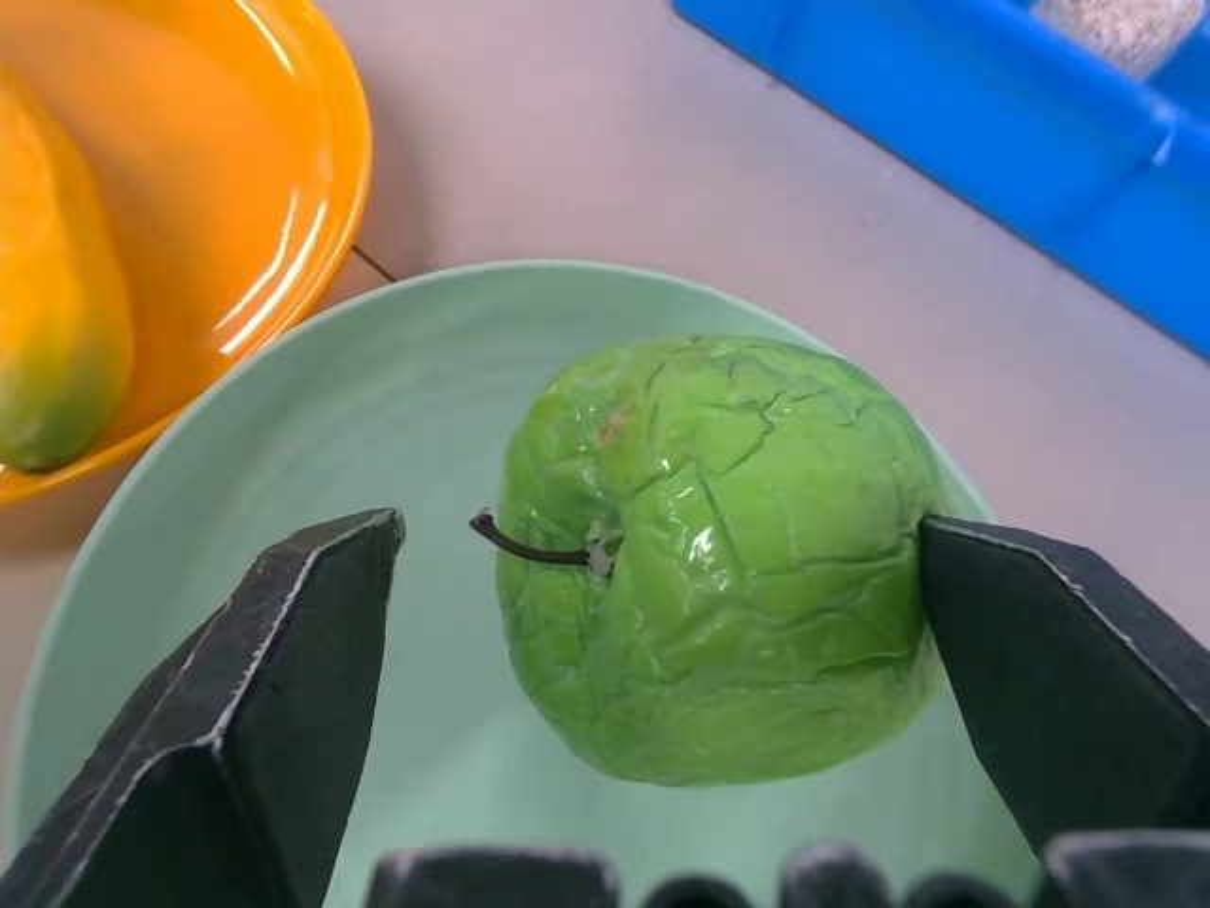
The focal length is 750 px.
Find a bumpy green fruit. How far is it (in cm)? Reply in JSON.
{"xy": [759, 481], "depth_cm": 8.7}
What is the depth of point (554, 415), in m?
0.103
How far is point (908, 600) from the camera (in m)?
0.092
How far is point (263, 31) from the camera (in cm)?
20.8
